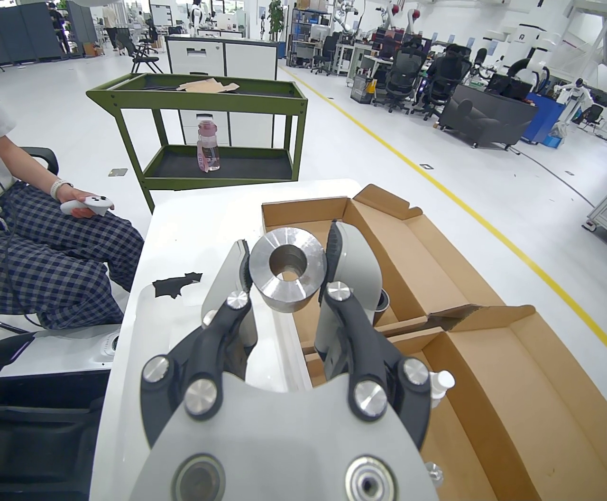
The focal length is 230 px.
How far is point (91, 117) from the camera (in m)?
2.399
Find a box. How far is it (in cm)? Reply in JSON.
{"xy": [519, 428], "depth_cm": 23.6}
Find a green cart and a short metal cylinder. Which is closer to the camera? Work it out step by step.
Green cart: at (173, 167), depth ≈ 106.8 cm
Short metal cylinder: at (289, 251), depth ≈ 11.7 cm
Depths: 11.7 < 106.8
Closer to the camera: short metal cylinder
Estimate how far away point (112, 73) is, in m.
3.719
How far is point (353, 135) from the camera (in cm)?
265.8
